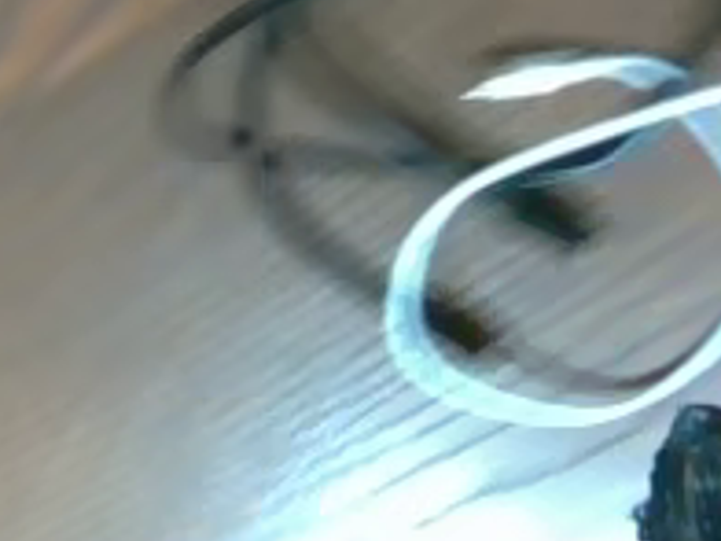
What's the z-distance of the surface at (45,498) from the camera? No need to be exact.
38 centimeters

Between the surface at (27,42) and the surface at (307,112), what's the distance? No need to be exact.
9 centimeters

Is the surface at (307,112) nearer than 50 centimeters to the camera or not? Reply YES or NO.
YES

